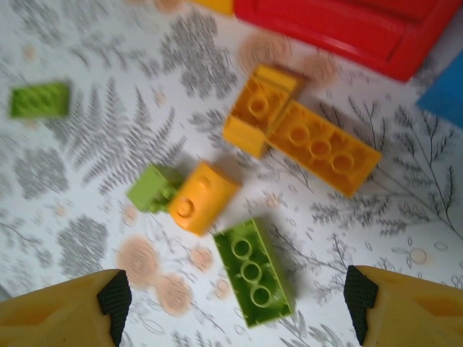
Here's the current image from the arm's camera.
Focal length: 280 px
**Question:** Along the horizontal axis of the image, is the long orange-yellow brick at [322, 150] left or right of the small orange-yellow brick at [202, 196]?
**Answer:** Right.

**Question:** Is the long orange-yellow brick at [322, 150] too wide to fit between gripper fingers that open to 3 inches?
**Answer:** No.

